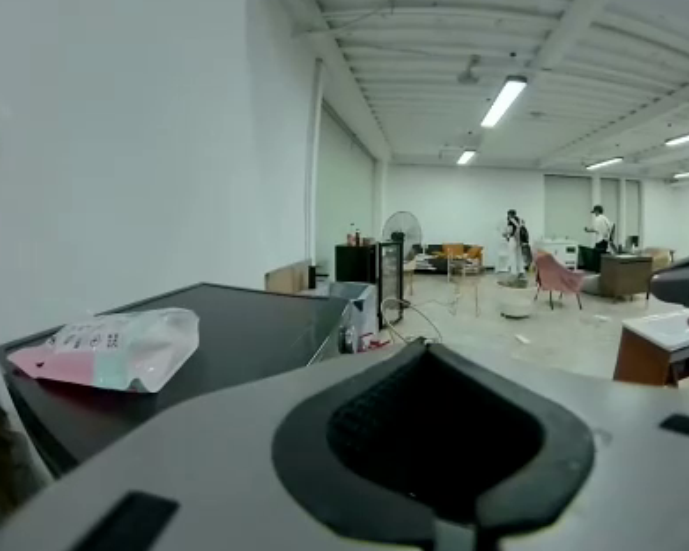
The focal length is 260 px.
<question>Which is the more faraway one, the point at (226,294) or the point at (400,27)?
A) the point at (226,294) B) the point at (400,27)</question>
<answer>B) the point at (400,27)</answer>
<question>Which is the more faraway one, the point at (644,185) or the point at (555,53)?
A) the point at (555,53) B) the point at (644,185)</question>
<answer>B) the point at (644,185)</answer>
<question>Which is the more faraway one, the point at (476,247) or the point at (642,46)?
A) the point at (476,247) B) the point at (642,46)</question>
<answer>A) the point at (476,247)</answer>
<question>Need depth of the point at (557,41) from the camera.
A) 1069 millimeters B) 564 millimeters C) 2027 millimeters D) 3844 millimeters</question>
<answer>A) 1069 millimeters</answer>
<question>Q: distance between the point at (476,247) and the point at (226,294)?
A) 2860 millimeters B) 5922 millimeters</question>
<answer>B) 5922 millimeters</answer>
